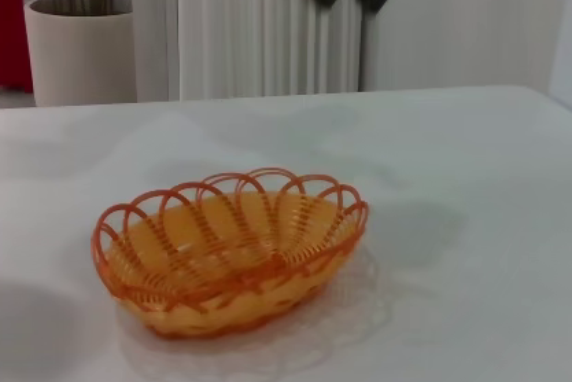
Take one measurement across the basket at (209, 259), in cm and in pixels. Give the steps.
Physical size ≈ 15.8 cm
Edges: (105, 285), (366, 218)
Size in the image = √((366 - 105)² + (285 - 218)²) = 269 px
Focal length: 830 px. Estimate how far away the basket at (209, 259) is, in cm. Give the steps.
Distance from the camera = focal length · physical size / size in the image = 830 · 15.8 / 269 = 48.8 cm
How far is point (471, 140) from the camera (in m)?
0.737
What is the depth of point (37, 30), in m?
2.399
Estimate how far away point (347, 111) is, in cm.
81.2
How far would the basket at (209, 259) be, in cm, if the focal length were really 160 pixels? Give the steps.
Distance from the camera = focal length · physical size / size in the image = 160 · 15.8 / 269 = 9.4 cm
